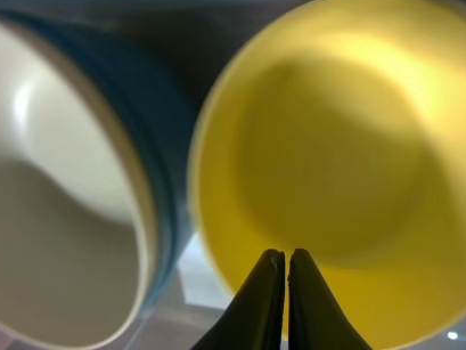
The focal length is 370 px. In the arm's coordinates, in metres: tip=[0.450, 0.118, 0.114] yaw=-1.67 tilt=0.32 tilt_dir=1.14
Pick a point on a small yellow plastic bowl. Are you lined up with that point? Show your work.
Small yellow plastic bowl: pixel (378, 143)
Where the gripper would land: (337, 164)
Offset right in the image ~ 0.017 m
Offset up in the image ~ 0.011 m
Image right, in the arm's axes = (cos(yaw), sin(yaw)) = (cos(-1.67), sin(-1.67)) = (-0.099, -0.995)
Image up, in the arm's axes = (-sin(yaw), cos(yaw)) = (0.995, -0.099)
Move = offset right * image right + offset up * image up = 0.017 * (-0.099, -0.995) + 0.011 * (0.995, -0.099) = (0.009, -0.018) m
New position = tip + move = (0.450, 0.118) + (0.009, -0.018) = (0.459, 0.100) m
Distance to move = sqrt(0.009**2 + (-0.018)**2) = 0.02012 m
Lined up (within 0.02 m)? 0.02012 >= 0.02, so no
